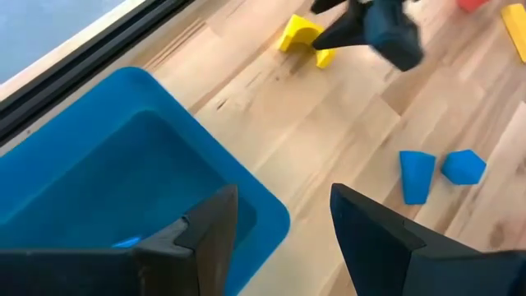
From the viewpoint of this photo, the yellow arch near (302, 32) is 30.5 cm away.
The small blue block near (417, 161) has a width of 3.4 cm.
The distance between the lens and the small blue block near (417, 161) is 30.9 cm.
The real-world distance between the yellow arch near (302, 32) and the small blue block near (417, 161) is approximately 20.1 cm.
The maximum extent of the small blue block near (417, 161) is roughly 6.4 cm.
